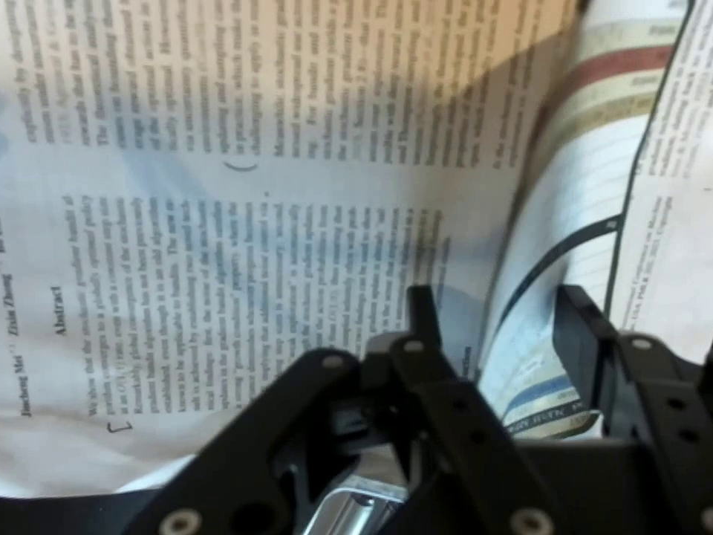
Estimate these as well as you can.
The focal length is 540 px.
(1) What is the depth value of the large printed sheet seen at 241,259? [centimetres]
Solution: It's about 16.5 centimetres away.
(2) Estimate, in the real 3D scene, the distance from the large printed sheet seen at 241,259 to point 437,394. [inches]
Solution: Around 3.4 inches, point to point.
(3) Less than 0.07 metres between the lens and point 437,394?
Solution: no
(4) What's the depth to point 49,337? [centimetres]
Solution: Somewhere near 16.9 centimetres.
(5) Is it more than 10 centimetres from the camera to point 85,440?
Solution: yes
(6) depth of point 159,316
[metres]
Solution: It's 0.170 metres away.
